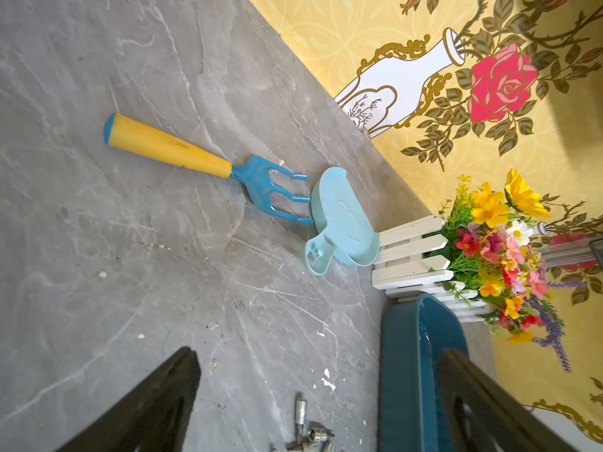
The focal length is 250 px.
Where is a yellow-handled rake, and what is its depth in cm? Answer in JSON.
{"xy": [129, 135], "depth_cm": 20.0}
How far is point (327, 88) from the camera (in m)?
0.514
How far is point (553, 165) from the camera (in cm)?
54.7
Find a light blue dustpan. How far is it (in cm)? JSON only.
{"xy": [346, 239], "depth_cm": 38.6}
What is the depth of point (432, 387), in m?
0.416
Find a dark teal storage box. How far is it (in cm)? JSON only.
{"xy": [403, 421], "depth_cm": 28.9}
